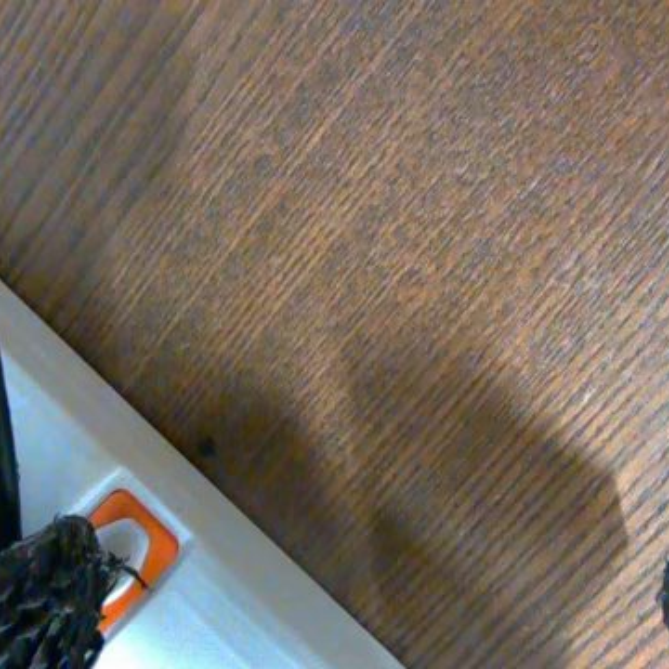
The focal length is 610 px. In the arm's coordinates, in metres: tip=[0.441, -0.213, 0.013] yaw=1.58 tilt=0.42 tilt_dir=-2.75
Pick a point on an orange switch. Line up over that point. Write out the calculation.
Orange switch: pixel (119, 510)
Where the gripper would land: (411, 507)
Error right in the image: about -0.048 m
Error up in the image: about 0.003 m
Image right, in the arm's axes = (cos(yaw), sin(yaw)) = (cos(1.58), sin(1.58)) = (-0.009, 1.000)
Image up, in the arm's axes = (-sin(yaw), cos(yaw)) = (-1.000, -0.009)
Move = error right * image right + error up * image up = -0.048 * (-0.009, 1.000) + 0.003 * (-1.000, -0.009) = (-0.003, -0.048) m
Goal = tip + move = (0.441, -0.213) + (-0.003, -0.048) = (0.438, -0.261) m
Length of the move = sqrt((-0.003)^2 + (-0.048)^2) = 0.048 m
Lined up already (within 0.02 m)? 0.048 >= 0.02, so no
